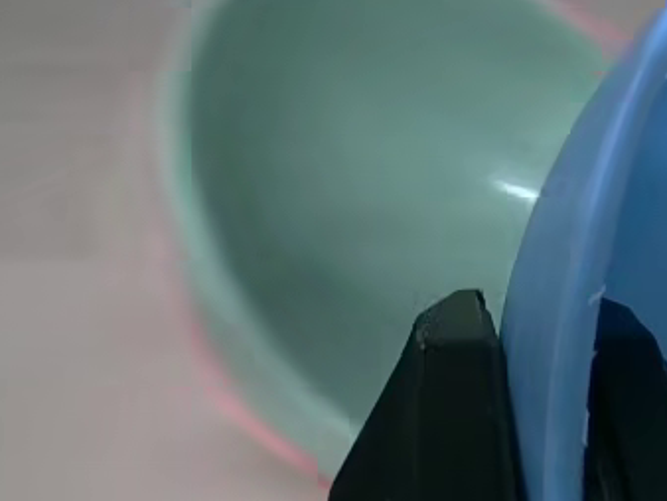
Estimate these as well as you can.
**Camera distance of the point at (547, 476)?**
That's 0.061 m.

**How far is the point at (429, 174) away from the point at (547, 476)?**
Approximately 0.157 m.

**Order the point at (429, 174) and the point at (427, 334) by distance to the camera: which is closest?**
The point at (427, 334), it seems.

